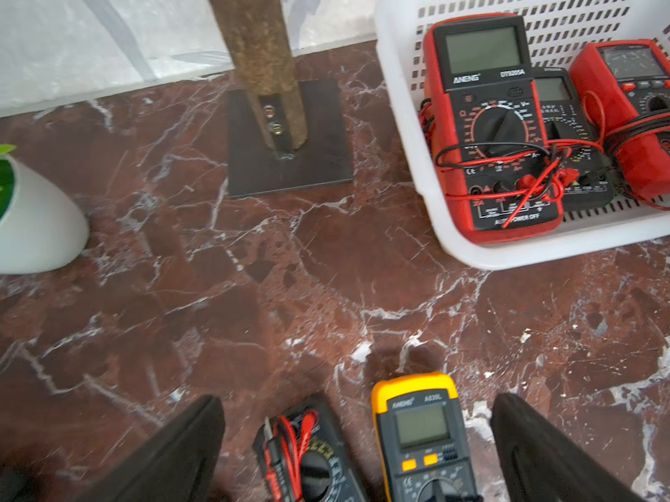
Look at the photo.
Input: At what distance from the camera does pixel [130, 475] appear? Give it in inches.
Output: About 2.6 inches.
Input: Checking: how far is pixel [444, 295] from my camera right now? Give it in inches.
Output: 10.9 inches or so.
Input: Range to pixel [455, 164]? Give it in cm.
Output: Maybe 22.1 centimetres.
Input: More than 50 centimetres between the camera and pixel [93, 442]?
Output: No
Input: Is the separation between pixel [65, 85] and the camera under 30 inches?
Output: Yes
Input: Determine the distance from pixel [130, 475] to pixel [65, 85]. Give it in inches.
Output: Best guess: 20.6 inches.
